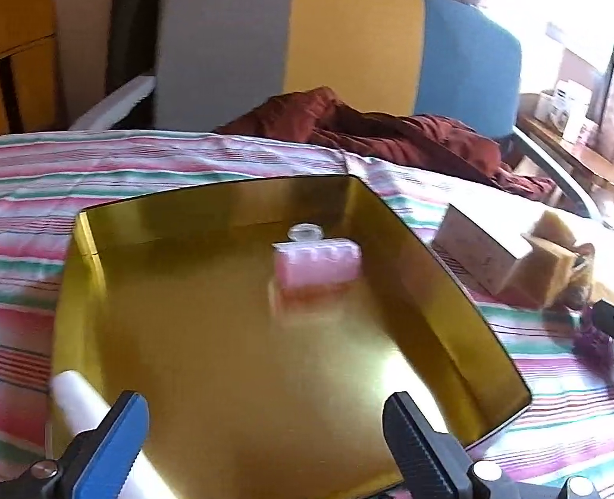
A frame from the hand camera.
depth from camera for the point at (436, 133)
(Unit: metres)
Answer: Somewhere near 0.675 m.
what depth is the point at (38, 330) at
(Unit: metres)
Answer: The point at (38, 330) sits about 0.236 m away.
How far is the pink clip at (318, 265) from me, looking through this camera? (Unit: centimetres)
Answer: Close to 29.4 cm.
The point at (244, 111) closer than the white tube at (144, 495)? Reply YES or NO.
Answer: NO
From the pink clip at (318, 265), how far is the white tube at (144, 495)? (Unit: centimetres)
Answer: About 21.2 cm apart.
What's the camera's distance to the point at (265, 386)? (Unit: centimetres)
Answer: Looks like 23.4 cm.
